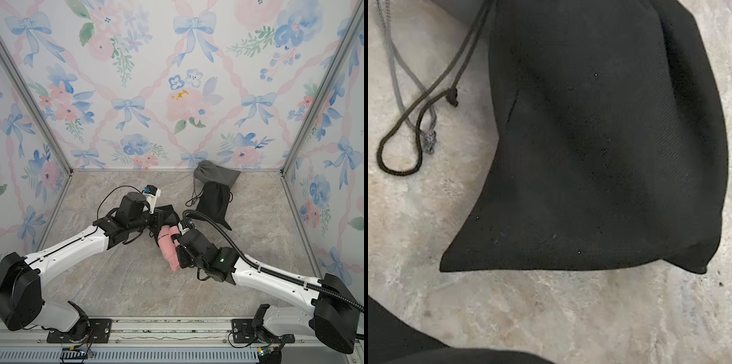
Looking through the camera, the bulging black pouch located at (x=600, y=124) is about 0.273m away.
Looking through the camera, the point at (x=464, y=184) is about 0.332m away.
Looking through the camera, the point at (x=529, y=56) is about 0.293m away.
